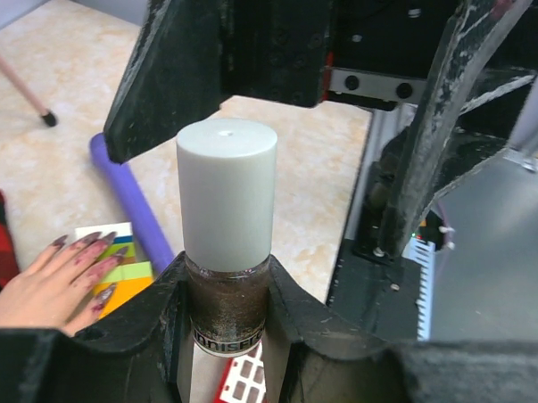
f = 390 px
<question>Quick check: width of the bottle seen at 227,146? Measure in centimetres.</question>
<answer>2.2 cm</answer>
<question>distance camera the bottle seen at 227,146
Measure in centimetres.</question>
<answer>8.1 cm</answer>
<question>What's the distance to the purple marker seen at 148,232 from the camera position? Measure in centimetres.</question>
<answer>47.0 cm</answer>
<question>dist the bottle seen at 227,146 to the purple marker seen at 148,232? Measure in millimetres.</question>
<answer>402 mm</answer>
